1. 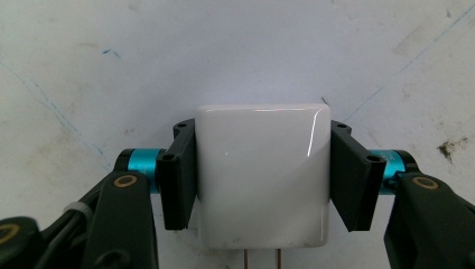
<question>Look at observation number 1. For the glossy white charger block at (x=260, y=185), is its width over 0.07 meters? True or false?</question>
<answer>false</answer>
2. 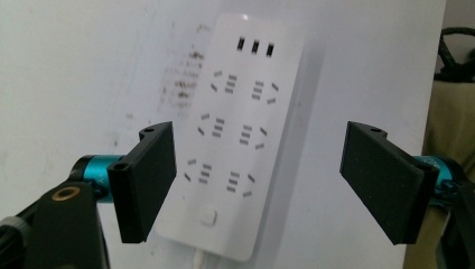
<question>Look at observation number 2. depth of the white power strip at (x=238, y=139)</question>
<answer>approx. 0.214 meters</answer>
